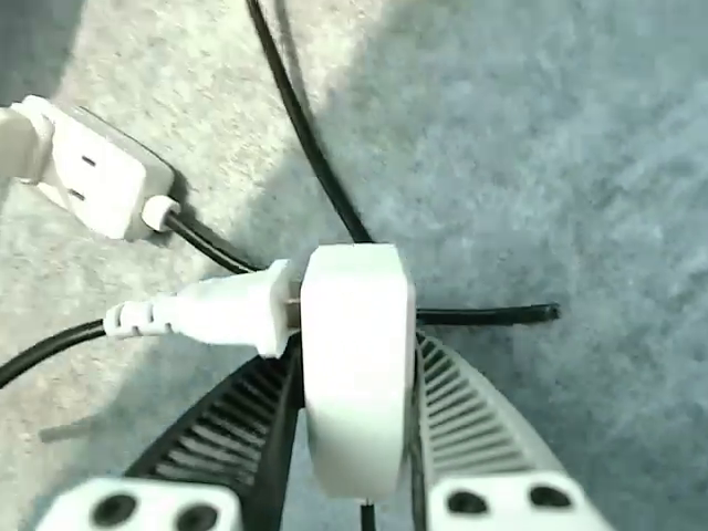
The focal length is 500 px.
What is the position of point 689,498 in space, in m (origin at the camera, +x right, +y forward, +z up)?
(0.098, 0.144, -0.068)

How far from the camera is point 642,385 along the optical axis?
14.3 centimetres

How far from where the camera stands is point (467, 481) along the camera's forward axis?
0.078 metres

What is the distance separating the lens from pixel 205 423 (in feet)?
0.303

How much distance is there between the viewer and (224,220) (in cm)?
17.2

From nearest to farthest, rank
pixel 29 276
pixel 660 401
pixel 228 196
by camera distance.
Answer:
pixel 660 401 < pixel 228 196 < pixel 29 276

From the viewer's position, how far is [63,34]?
0.177 meters

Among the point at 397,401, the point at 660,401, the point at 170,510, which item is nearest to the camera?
the point at 170,510

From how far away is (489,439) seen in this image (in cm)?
8.8

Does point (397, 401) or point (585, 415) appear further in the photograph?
point (585, 415)

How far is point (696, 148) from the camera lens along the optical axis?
0.429 ft

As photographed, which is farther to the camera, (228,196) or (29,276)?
(29,276)

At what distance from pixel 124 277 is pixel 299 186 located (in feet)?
0.257

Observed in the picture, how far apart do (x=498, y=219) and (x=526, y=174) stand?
0.015 metres

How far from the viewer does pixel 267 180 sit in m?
0.166

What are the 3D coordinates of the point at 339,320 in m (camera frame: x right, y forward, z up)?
(-0.003, 0.103, -0.011)

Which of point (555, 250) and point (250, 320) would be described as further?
point (555, 250)

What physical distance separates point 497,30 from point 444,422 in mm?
107

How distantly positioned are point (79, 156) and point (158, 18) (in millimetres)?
53

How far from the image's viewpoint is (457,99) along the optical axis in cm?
14.5

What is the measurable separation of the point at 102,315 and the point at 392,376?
13.7 centimetres

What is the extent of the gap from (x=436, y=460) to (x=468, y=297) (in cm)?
7.6

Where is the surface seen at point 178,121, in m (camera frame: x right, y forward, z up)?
(-0.059, 0.171, 0.049)
